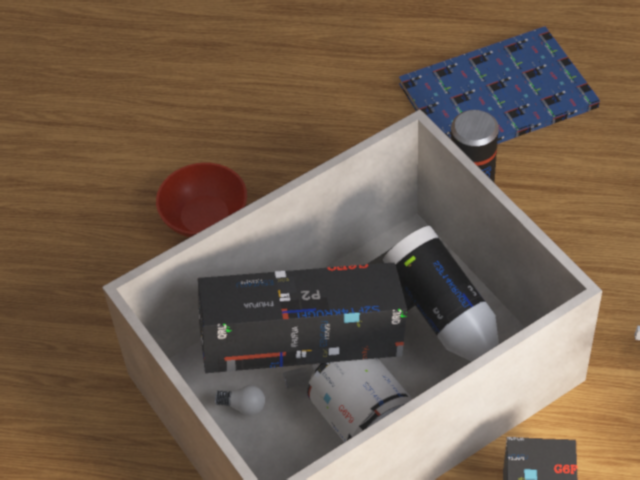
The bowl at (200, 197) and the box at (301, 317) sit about 0.35 m from each other.
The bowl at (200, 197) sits 1.73 m from the camera.
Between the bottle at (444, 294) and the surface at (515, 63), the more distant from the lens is the surface at (515, 63).
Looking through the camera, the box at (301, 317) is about 1.42 m away.
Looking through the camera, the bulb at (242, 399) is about 1.52 m away.
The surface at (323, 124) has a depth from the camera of 1.79 m.
